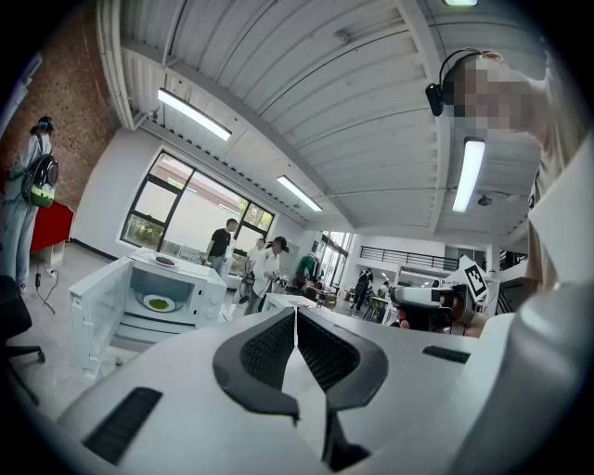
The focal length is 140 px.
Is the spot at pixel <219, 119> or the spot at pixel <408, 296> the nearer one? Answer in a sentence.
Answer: Out of the spot at pixel <219, 119> and the spot at pixel <408, 296>, closest to the camera is the spot at pixel <408, 296>.
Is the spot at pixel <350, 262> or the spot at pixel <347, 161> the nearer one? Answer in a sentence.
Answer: Out of the spot at pixel <350, 262> and the spot at pixel <347, 161>, closest to the camera is the spot at pixel <347, 161>.
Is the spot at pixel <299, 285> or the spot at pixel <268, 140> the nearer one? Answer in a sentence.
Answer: Out of the spot at pixel <299, 285> and the spot at pixel <268, 140>, closest to the camera is the spot at pixel <268, 140>.
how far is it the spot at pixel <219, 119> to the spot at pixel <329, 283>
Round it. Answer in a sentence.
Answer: As the crow flies, the spot at pixel <219, 119> to the spot at pixel <329, 283> is 629 cm.
